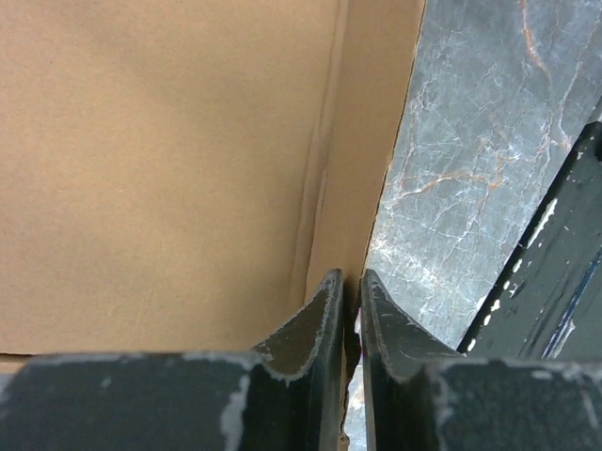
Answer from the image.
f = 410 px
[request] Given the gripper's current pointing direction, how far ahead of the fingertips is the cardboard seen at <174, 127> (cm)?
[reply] 6.5cm
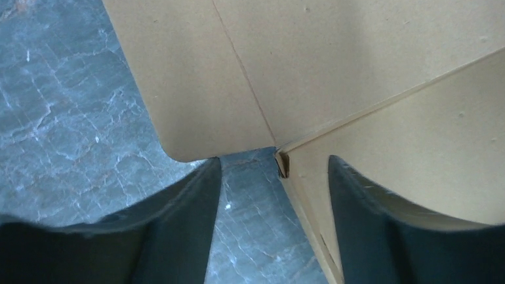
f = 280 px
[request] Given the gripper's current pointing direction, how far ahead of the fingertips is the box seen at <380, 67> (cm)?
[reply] 8.3cm
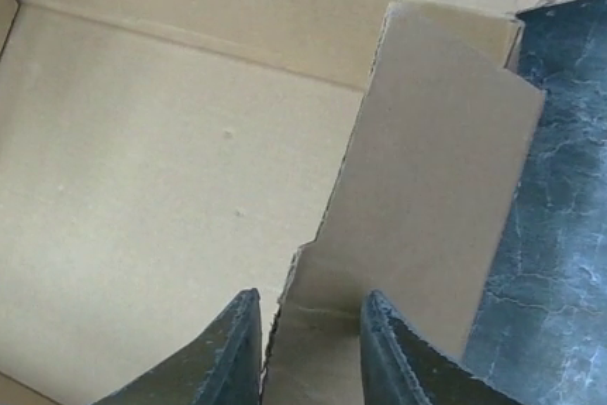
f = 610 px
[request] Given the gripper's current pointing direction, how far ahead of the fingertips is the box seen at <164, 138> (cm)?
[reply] 12.7cm
